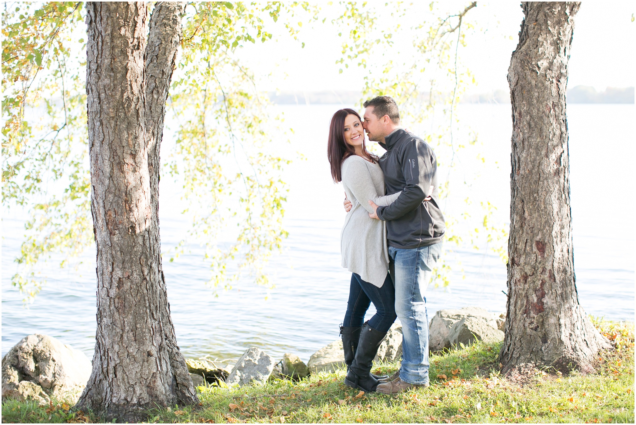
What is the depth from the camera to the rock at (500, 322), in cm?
591.4
